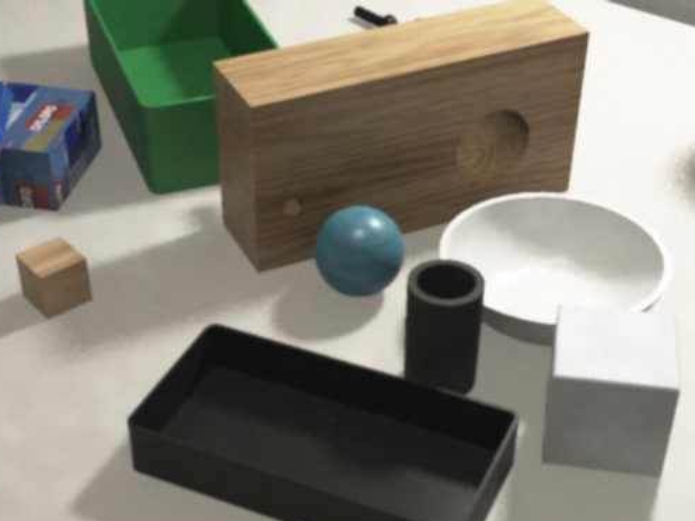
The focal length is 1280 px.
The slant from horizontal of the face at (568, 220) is 63 degrees.
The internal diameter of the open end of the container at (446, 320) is 2.6cm.
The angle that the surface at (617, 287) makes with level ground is 37 degrees.
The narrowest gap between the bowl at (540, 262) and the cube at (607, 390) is 0.5cm.
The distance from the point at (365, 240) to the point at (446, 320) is 7.8cm.
